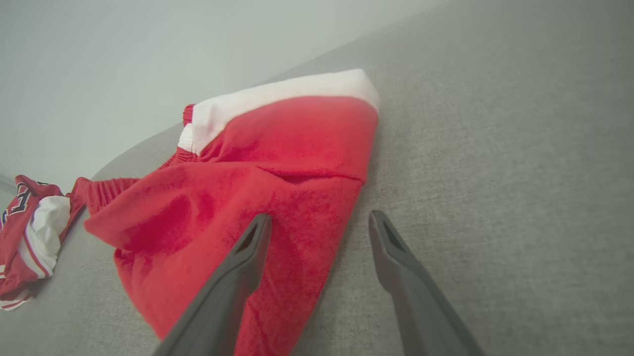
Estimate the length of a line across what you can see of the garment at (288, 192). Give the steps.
Physical span ~ 15.5 cm
Edges: (135, 307), (376, 128)
Span in the image = sqrt((376 - 135)**2 + (307 - 128)**2) = 300 px
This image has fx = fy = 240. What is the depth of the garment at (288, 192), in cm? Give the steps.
Distance from the camera = focal length * physical span / span in the image = 240 * 15.5 / 300 = 12.4 cm
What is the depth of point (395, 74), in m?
0.186
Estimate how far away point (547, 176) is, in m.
0.098
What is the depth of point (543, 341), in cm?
7.3
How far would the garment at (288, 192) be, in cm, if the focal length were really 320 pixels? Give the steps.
Distance from the camera = focal length * physical span / span in the image = 320 * 15.5 / 300 = 16.5 cm
